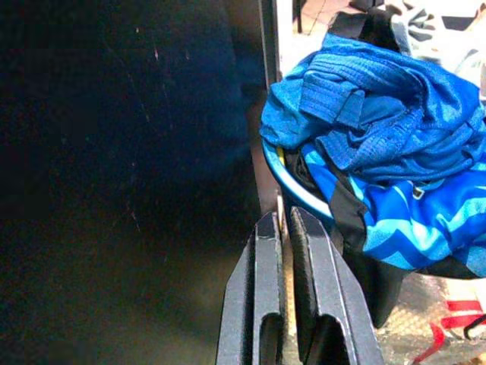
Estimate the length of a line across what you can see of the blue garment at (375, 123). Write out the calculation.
True span ≈ 13.5 cm
Opposite edges: (360, 176), (397, 54)
Apparent span = √((397 - 360)² + (176 - 54)²) = 127 px
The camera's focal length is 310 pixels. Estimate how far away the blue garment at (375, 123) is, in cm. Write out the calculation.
Distance = focal length · true span / apparent span = 310 · 13.5 / 127 = 33.0 cm
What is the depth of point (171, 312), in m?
0.257
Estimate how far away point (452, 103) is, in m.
0.308
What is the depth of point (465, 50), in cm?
37.4
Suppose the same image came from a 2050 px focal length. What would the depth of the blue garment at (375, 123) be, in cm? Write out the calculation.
Distance = focal length · true span / apparent span = 2050 · 13.5 / 127 = 217.9 cm
